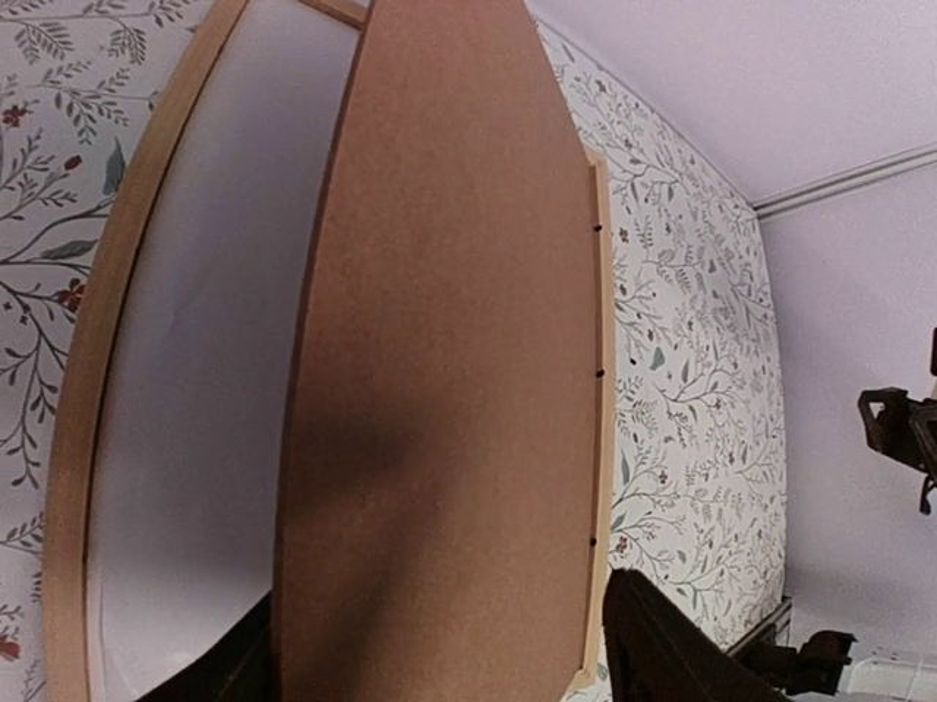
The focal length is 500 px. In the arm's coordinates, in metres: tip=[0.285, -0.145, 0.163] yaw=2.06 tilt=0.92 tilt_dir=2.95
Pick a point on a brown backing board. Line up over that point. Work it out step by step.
Brown backing board: pixel (434, 552)
Spot straight below the gripper: (420, 580)
Offset right in the image ≈ 0.007 m
Offset up in the image ≈ 0.005 m
Image right, in the arm's axes = (cos(yaw), sin(yaw)) = (cos(2.06), sin(2.06)) = (-0.470, 0.883)
Image up, in the arm's axes = (-sin(yaw), cos(yaw)) = (-0.883, -0.470)
Move = offset right · image right + offset up · image up = 0.007 · (-0.470, 0.883) + 0.005 · (-0.883, -0.470) = (-0.008, 0.004) m
Goal = tip + move = (0.285, -0.145) + (-0.008, 0.004) = (0.277, -0.141) m
Length of the move = √((-0.008)² + 0.004²) = 0.009 m
Lined up before the move (within 0.02 m)? 0.009 < 0.02, so yes
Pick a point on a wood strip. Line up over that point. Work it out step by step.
Wood strip: pixel (125, 230)
Spot straight below the gripper: (420, 580)
Offset right in the image ≈ -0.077 m
Offset up in the image ≈ 0.122 m
Image right, in the arm's axes = (cos(yaw), sin(yaw)) = (cos(2.06), sin(2.06)) = (-0.470, 0.883)
Image up, in the arm's axes = (-sin(yaw), cos(yaw)) = (-0.883, -0.470)
Move = offset right · image right + offset up · image up = -0.077 · (-0.470, 0.883) + 0.122 · (-0.883, -0.470) = (-0.072, -0.125) m
Goal = tip + move = (0.285, -0.145) + (-0.072, -0.125) = (0.213, -0.270) m
Length of the move = √((-0.072)² + (-0.125)²) = 0.144 m
Lined up before the move (within 0.02 m)? 0.144 ≥ 0.02, so no
